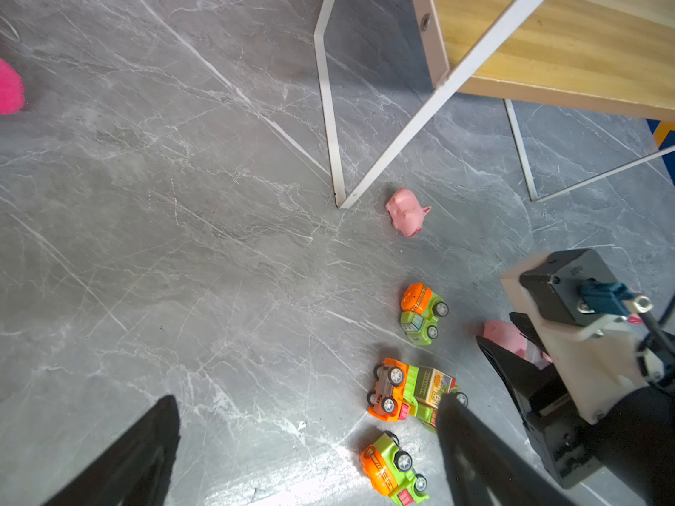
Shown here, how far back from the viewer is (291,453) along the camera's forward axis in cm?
23.2

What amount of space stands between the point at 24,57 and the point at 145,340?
0.814ft

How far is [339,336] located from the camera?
268mm

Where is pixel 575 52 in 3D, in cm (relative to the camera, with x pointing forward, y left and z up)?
(20.0, -15.3, 12.2)

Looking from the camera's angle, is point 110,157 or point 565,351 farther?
point 110,157

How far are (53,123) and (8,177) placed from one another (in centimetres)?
5.3

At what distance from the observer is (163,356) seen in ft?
0.693

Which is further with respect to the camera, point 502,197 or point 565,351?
point 502,197

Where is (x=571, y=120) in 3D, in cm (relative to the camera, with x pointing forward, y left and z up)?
(48.7, -36.6, 19.6)

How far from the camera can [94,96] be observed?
0.229m

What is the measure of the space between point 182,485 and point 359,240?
0.239m

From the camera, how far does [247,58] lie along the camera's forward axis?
0.966 ft

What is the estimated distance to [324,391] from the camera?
9.93 inches

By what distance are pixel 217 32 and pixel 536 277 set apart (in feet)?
1.154

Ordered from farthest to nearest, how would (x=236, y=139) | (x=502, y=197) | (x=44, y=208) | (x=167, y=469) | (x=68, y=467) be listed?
(x=502, y=197) > (x=236, y=139) > (x=44, y=208) > (x=68, y=467) > (x=167, y=469)

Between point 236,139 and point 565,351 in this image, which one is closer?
point 565,351

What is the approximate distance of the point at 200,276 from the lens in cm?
23.3

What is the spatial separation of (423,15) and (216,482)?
0.321 meters

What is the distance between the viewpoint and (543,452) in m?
0.206

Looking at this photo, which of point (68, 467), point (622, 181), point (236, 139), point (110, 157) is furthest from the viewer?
point (622, 181)

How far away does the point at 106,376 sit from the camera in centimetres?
19.5

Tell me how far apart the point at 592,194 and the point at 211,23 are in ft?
1.826

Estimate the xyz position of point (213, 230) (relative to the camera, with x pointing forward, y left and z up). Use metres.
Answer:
(0.244, 0.111, 0.019)
